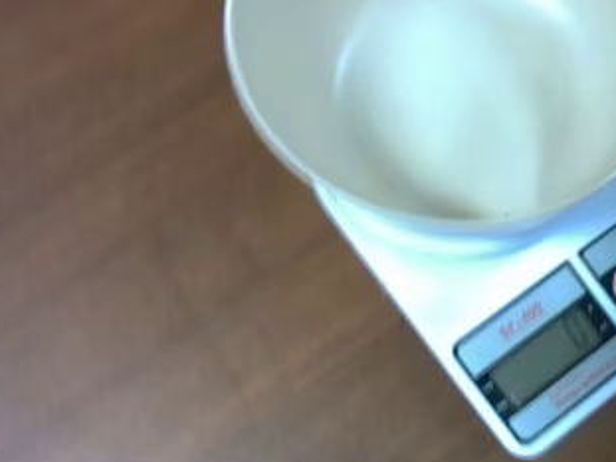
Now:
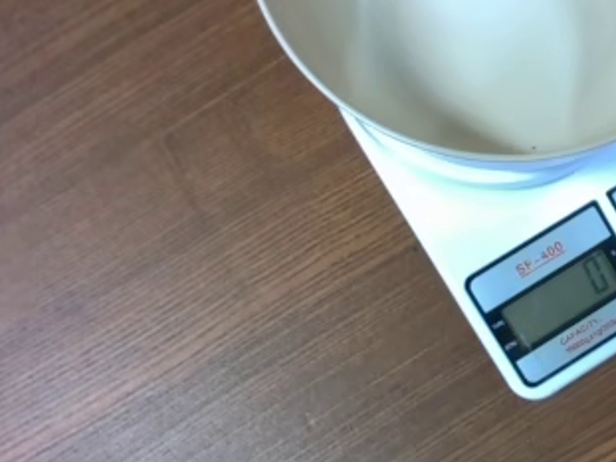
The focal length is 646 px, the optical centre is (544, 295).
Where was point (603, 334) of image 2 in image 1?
[588, 385]
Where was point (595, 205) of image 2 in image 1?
[568, 264]
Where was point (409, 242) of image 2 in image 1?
[394, 320]
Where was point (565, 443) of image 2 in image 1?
out of view
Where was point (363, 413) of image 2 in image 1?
out of view
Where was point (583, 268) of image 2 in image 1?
[563, 325]
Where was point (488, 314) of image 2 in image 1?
[477, 377]
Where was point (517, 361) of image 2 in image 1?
[509, 420]
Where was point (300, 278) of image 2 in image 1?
[291, 363]
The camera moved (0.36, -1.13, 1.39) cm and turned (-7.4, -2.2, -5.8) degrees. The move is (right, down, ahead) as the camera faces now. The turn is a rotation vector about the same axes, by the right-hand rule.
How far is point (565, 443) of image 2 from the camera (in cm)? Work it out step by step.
Same point in image 1: out of view, so can't triangulate
Depth by eye ≈ 29.4 cm
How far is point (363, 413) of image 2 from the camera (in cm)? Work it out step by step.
Same point in image 1: out of view, so can't triangulate
Depth by eye ≈ 29.0 cm
